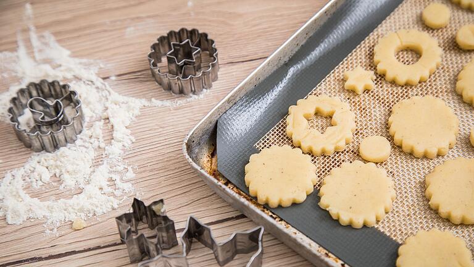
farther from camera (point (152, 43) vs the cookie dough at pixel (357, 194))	point (152, 43)
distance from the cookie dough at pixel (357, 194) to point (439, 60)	12.6 centimetres
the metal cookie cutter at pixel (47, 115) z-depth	59.7 centimetres
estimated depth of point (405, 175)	54.2 centimetres
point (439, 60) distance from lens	59.2 centimetres
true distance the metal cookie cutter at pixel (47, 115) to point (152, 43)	9.9 centimetres
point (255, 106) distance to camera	57.5 centimetres
